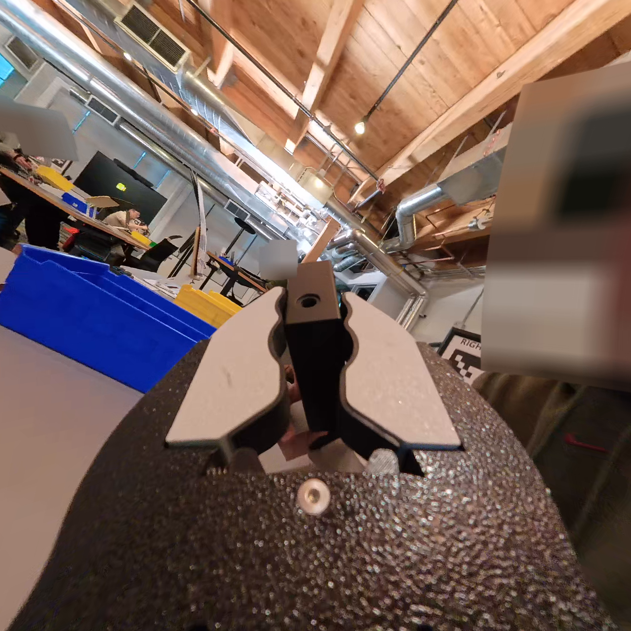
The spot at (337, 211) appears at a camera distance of 12.9 ft.
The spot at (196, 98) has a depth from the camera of 10.6 ft.
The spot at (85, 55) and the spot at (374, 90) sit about 16.9 ft from each other.
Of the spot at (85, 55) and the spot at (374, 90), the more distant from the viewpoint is the spot at (85, 55).
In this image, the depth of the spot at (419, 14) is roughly 6.7 ft.
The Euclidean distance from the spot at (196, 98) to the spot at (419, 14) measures 8.4 ft.
